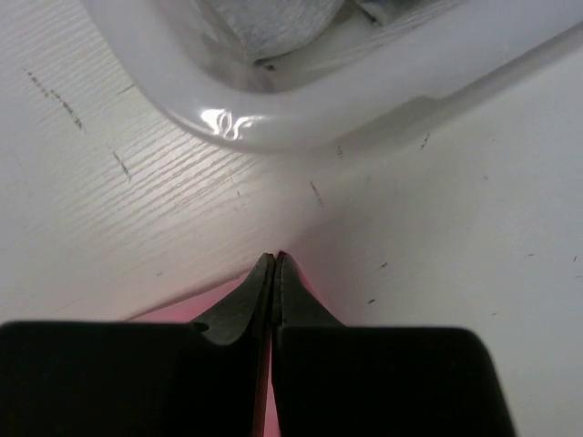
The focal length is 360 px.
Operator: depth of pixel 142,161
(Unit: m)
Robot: 0.186 metres
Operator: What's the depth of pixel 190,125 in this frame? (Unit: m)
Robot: 0.083 metres
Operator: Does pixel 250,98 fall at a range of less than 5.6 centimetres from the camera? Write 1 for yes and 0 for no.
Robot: 0
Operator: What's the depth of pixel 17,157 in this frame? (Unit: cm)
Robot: 18.4 centimetres
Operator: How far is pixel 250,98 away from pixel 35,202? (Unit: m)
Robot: 0.163 metres
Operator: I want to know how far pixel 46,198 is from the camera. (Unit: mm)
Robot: 187 millimetres
